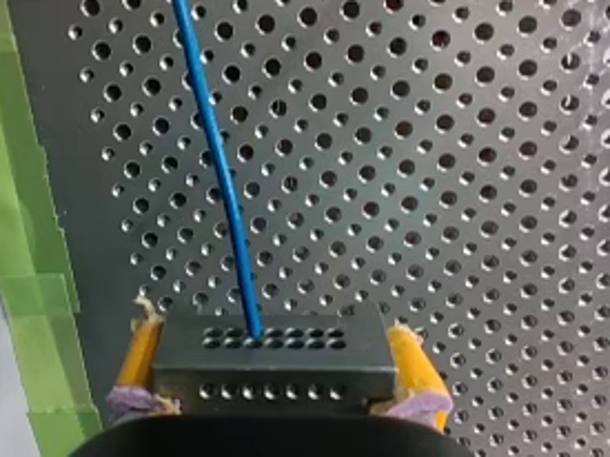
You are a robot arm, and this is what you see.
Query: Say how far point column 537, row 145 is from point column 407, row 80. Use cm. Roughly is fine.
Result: Estimated: 7 centimeters.
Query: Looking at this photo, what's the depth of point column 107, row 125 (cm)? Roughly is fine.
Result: The camera is 32 centimeters from point column 107, row 125.
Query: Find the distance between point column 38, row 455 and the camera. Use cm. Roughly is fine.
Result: 39 centimeters.
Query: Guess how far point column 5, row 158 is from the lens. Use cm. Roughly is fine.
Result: Its depth is about 32 centimeters.
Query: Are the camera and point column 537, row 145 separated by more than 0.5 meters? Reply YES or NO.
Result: NO
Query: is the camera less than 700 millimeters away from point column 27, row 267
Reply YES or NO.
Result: YES
